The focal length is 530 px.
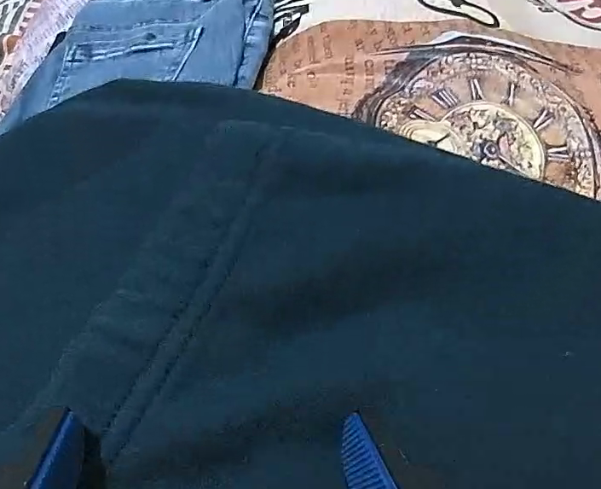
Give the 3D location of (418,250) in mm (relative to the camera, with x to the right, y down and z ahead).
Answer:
(33, 1, 144)

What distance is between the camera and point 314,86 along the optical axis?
0.275m

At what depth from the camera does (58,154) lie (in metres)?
0.232

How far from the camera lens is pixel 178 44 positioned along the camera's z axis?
1.160 ft

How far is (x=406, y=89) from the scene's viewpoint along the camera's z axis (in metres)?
0.261

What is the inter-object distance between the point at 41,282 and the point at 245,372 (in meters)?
0.100

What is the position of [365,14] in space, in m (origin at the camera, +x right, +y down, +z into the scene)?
(0.048, -0.156, 0.334)

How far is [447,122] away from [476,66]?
0.147 ft

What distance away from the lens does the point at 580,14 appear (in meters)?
0.327

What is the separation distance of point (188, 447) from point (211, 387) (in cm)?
1.6

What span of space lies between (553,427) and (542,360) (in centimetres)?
1.8

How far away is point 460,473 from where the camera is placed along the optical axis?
106 millimetres

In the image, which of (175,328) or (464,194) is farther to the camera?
(464,194)

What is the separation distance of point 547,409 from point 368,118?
169 mm

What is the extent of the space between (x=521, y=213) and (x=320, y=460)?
9.3 cm

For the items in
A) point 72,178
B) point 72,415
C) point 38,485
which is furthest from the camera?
point 72,178

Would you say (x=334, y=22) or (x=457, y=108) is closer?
(x=457, y=108)

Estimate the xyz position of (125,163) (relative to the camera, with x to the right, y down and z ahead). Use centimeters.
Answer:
(-7.4, -3.6, 21.6)

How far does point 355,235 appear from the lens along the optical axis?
0.147 metres

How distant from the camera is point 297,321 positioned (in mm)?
136

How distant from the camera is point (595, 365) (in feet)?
0.395

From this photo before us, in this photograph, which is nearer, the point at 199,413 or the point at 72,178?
the point at 199,413

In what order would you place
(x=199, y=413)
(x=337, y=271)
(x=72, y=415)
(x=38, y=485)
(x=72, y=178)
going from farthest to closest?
(x=72, y=178) → (x=337, y=271) → (x=199, y=413) → (x=72, y=415) → (x=38, y=485)
